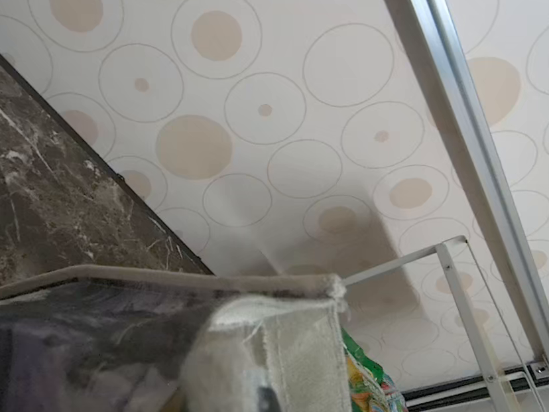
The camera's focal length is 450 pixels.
[request] Who's closer to the camera, the surface at (190, 239) or the surface at (213, 64)?
[reply] The surface at (213, 64) is in front.
[request] What depth does the camera see the surface at (87, 153) at? No need to be exact.
[reply] Its depth is about 531 millimeters.
[request] Please tell me the depth of the surface at (403, 247) as seen from the camera. No need to be exact.
[reply] The surface at (403, 247) sits about 751 millimeters away.
[request] Check: the surface at (426, 212) nearer than 500 millimeters to camera? (Y/N)
[reply] N.
[request] Compute the norm of the vector from the surface at (85, 10) to the surface at (87, 153). No need to be exact.
[reply] Around 162 millimeters.
